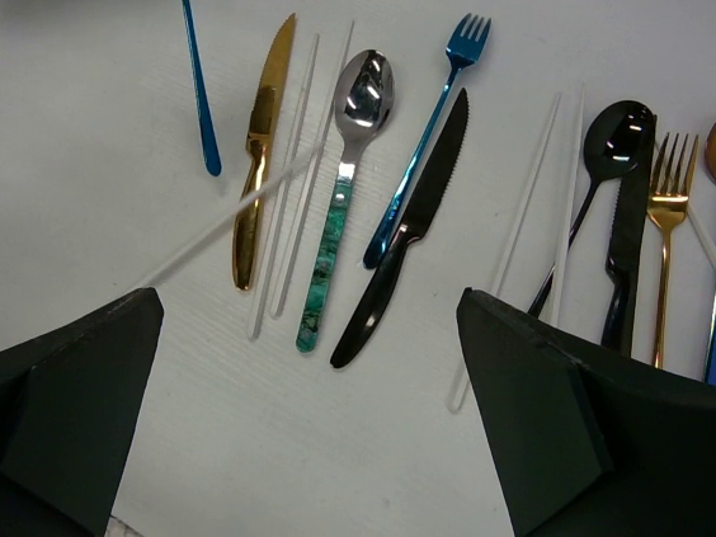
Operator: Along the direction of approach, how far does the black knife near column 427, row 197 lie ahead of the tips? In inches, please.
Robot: 6.2 in
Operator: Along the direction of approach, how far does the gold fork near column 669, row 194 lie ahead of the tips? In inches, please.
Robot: 5.9 in
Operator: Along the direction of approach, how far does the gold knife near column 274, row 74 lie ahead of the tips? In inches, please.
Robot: 9.9 in
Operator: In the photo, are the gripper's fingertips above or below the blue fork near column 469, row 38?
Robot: below
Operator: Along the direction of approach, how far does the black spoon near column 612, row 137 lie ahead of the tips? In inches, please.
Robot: 7.0 in
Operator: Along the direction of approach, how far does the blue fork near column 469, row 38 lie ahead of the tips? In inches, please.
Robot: 10.0 in
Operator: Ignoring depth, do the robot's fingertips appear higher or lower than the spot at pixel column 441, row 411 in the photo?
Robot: higher
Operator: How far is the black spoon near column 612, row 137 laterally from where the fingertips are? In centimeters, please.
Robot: right: 20.0 cm
